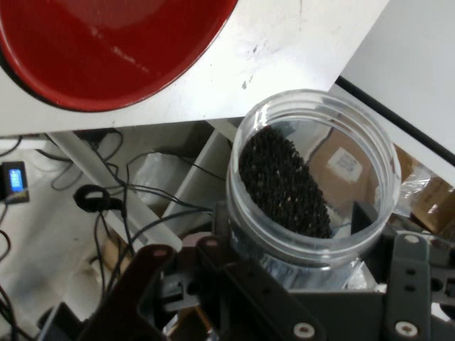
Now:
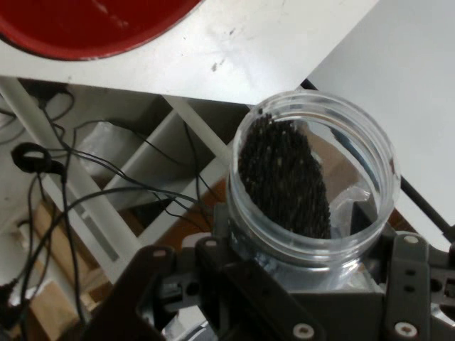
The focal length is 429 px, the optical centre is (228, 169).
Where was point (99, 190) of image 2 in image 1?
[157, 218]
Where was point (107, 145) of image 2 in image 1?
[159, 174]
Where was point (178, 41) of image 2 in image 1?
[206, 69]
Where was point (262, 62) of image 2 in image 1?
[290, 70]
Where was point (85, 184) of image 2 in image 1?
[144, 214]
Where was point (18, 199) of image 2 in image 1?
[86, 238]
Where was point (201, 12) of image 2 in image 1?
[222, 38]
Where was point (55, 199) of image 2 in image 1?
[120, 233]
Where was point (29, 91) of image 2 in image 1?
[80, 137]
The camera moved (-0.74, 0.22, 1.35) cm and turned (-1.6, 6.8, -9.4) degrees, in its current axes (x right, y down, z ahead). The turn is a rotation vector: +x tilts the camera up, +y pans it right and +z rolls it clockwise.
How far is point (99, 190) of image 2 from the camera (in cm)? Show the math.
Same point in image 1: (157, 218)
Lens distortion: small
With the camera's turn undone = (157, 218) rotated by (1.6, -6.8, 9.4) degrees = (98, 190)
Parallax in x = 98 - 99 = -1 px, too small to triangulate
Depth by eye ≈ 74.5 cm
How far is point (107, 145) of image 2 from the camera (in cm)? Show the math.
Same point in image 1: (159, 174)
Lens distortion: small
With the camera's turn undone = (159, 174) rotated by (1.6, -6.8, 9.4) degrees = (107, 146)
Parallax in y = 146 - 145 = 1 px, too small to triangulate
Depth by eye ≈ 144.9 cm
